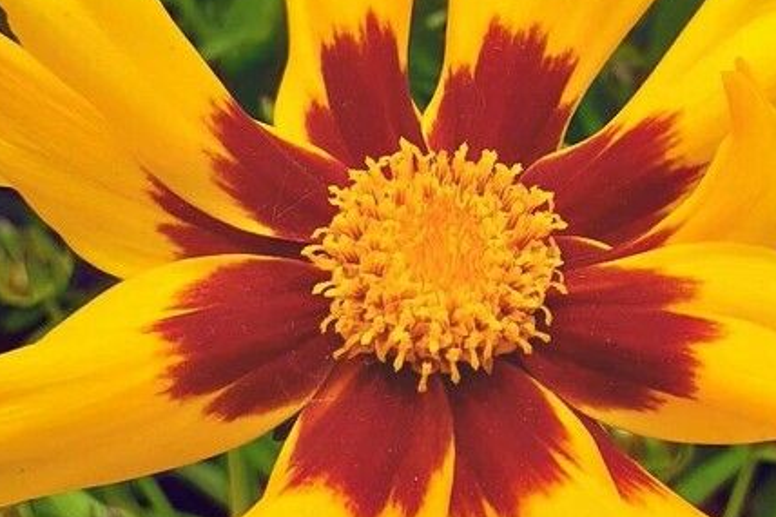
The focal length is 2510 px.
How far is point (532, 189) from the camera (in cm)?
13.2
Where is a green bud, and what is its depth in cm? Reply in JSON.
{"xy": [26, 265], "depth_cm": 14.8}
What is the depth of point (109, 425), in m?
0.116
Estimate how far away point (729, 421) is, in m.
0.119
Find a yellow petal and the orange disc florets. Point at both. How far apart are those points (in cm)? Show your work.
Yellow petal: at (744, 361), depth ≈ 11.8 cm
Orange disc florets: at (437, 262), depth ≈ 12.6 cm
Gap in the image plane ≈ 1.5 cm
Depth gap = 12.6 − 11.8 = 0.8 cm
Distance = √(gap in the image plane² + depth gap²) = √(1.5² + 0.8²) = 1.7 cm
